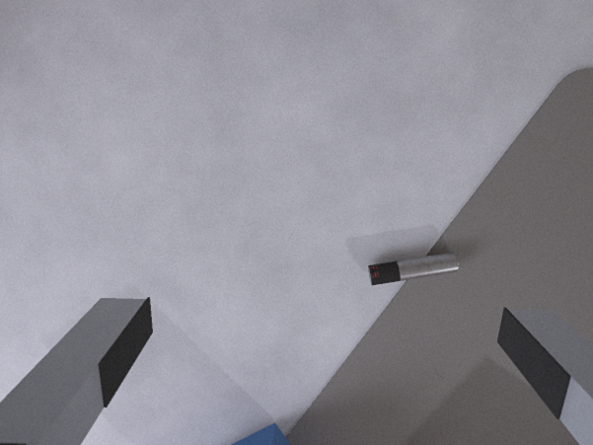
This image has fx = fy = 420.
distant one of the battery @ column 412, row 268, point column 402, row 438: Point column 402, row 438
point column 486, row 393 depth value: 239 mm
point column 46, row 79 distance to camera: 204 mm
more distant: point column 290, row 422 or point column 516, row 241: Point column 290, row 422
point column 43, row 279 z-depth: 230 mm
point column 477, row 228 distance from viewpoint: 215 mm
direct distance the battery @ column 412, row 268–point column 486, row 393: 94 mm
